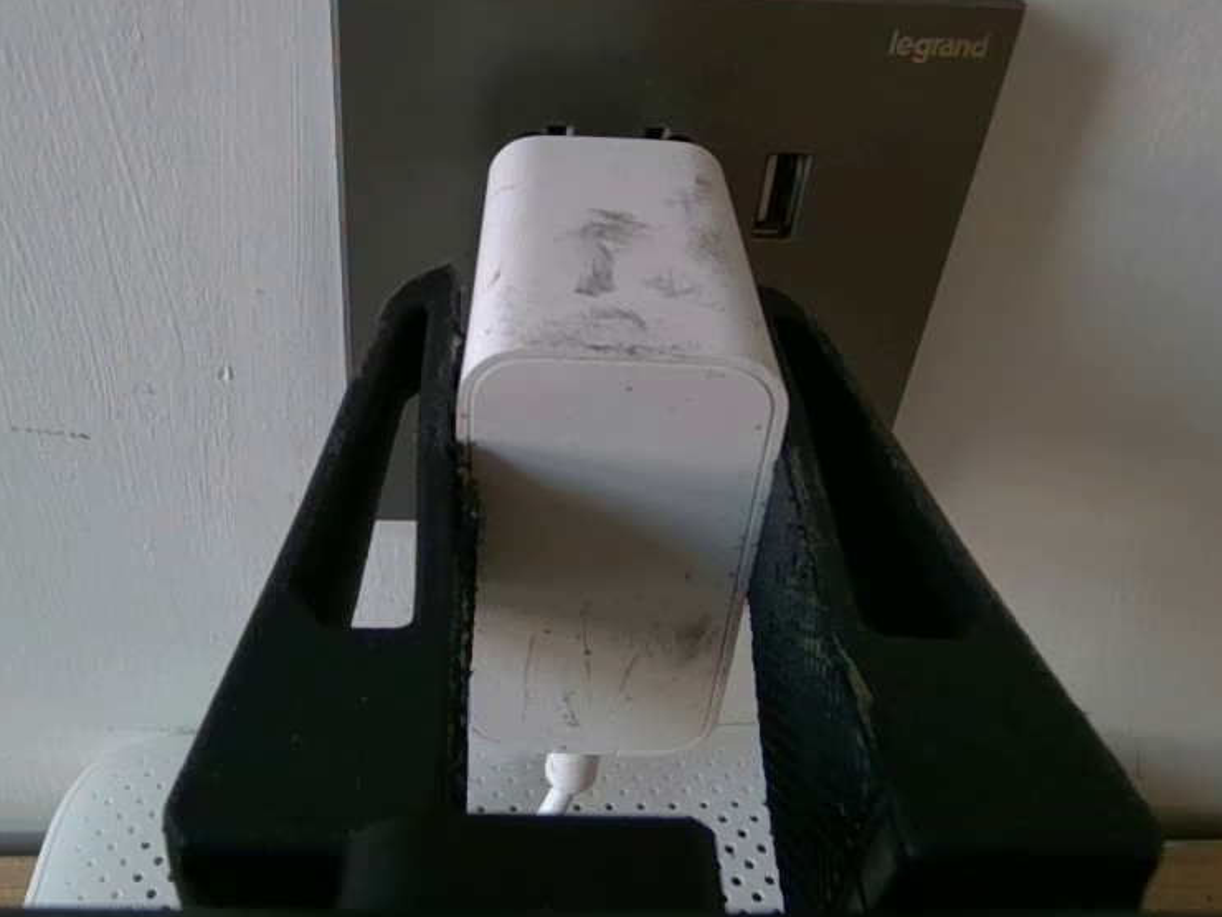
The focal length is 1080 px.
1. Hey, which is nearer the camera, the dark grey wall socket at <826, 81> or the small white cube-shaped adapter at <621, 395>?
The small white cube-shaped adapter is closer.
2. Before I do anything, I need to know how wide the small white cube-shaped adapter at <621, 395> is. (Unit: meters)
It measures about 0.029 m.
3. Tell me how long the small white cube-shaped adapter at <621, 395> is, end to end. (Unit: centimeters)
Roughly 6.9 cm.
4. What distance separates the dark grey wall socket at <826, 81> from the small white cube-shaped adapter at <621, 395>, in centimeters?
6.8 cm or so.
